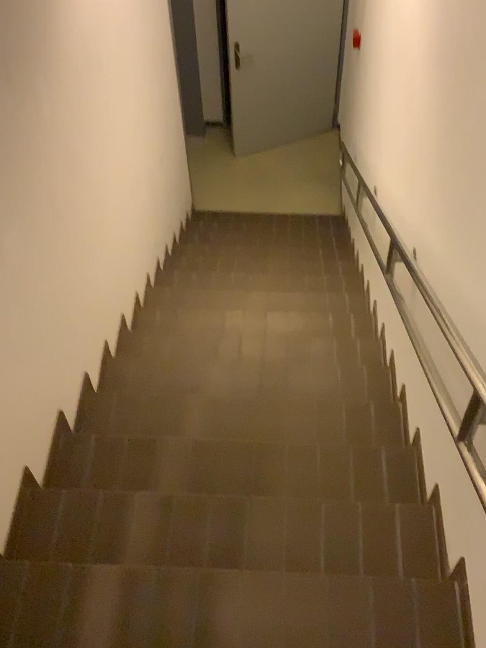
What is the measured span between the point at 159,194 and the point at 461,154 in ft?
8.38

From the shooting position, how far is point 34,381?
7.42ft

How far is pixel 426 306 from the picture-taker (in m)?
2.35

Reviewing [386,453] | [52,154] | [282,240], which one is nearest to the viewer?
[52,154]

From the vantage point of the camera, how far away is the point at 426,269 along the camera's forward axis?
2.45 metres

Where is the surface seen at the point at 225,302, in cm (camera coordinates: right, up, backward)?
(-9, 11, -391)

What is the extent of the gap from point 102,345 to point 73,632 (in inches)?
58.5

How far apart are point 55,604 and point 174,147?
3.37 m

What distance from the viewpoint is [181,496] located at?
7.56 ft

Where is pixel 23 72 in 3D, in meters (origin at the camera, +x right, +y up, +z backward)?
(-0.60, 0.69, -2.11)

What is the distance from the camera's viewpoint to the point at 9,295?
2.05 m

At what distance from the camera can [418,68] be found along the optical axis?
2703mm

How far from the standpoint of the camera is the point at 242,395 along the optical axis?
2945 mm

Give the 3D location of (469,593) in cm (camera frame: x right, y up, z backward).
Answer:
(53, -63, -177)

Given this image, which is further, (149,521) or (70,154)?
(70,154)

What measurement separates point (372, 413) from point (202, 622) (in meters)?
1.21

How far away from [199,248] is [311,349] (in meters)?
1.67

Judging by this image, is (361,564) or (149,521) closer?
(361,564)

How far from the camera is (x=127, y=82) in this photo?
3.42 metres

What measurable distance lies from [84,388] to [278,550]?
3.61 ft

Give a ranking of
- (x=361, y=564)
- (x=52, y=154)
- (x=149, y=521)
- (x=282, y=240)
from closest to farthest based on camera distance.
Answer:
1. (x=361, y=564)
2. (x=149, y=521)
3. (x=52, y=154)
4. (x=282, y=240)

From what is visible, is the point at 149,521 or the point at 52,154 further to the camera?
the point at 52,154

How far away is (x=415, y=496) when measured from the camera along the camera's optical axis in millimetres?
2326
